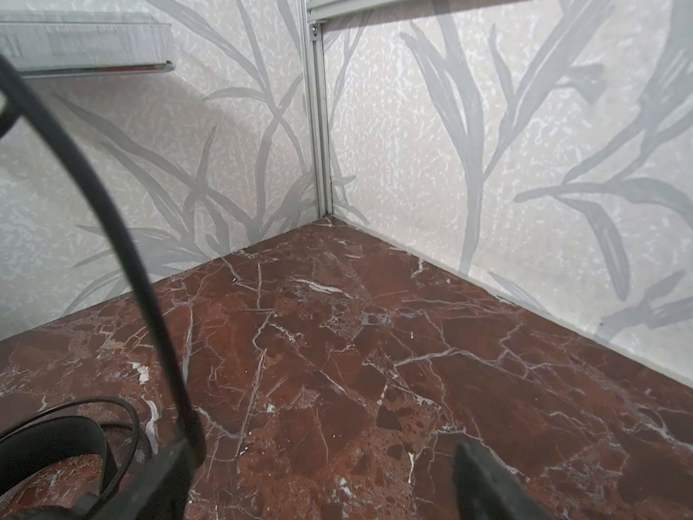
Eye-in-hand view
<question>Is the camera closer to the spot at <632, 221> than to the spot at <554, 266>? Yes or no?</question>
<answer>Yes</answer>
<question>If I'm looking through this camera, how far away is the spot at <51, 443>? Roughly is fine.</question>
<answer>That's 31 cm.</answer>
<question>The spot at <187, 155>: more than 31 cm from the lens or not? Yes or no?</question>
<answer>Yes</answer>
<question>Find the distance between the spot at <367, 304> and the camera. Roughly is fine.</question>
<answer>Around 52 cm.</answer>
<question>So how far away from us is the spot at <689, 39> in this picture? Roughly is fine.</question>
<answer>34 cm or so.</answer>
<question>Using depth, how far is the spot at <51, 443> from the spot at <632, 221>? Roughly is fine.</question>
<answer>My estimate is 66 cm.</answer>
